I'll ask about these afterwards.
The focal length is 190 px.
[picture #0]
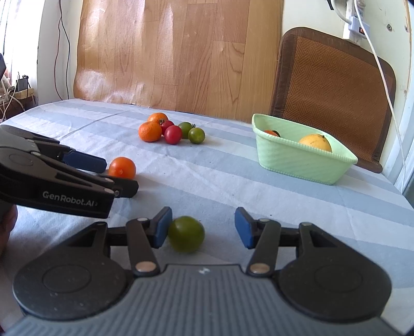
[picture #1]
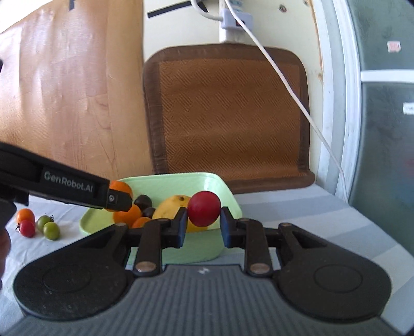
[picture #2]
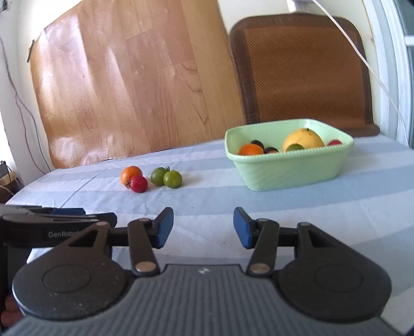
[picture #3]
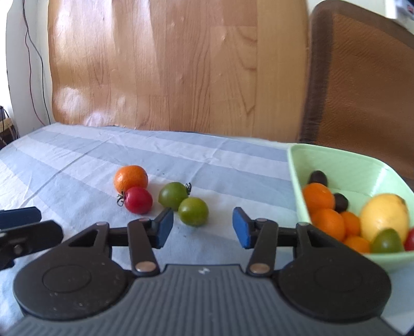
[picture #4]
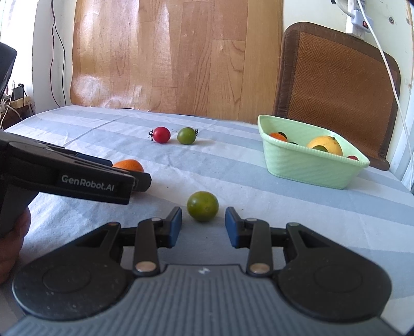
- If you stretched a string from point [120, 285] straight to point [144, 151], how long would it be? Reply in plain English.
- The Euclidean distance from point [120, 285] to point [144, 151] measures 25.2 cm.
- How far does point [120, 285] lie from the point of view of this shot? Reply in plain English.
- Relative to the camera, point [120, 285] sits at a depth of 4.5 cm.
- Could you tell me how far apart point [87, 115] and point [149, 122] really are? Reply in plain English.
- The actual distance between point [87, 115] and point [149, 122] is close to 21.5 cm.
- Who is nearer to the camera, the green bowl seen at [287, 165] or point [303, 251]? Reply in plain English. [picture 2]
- In the comparison between the green bowl seen at [287, 165] and point [303, 251], the closer to the camera is point [303, 251].
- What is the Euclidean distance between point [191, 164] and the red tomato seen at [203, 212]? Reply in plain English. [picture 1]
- A straight line from point [191, 164] to the red tomato seen at [203, 212] would be 29.9 cm long.
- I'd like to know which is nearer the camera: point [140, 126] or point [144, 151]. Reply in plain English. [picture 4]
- Comparing how far point [140, 126] and point [144, 151] are from the camera, the nearer is point [144, 151].
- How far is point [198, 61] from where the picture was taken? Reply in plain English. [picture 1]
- Point [198, 61] sits 35.3 cm from the camera.
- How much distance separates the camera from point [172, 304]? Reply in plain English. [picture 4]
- The camera is separated from point [172, 304] by 4.1 cm.
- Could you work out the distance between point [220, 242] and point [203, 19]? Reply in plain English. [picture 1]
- Point [220, 242] and point [203, 19] sit about 44.5 cm from each other.
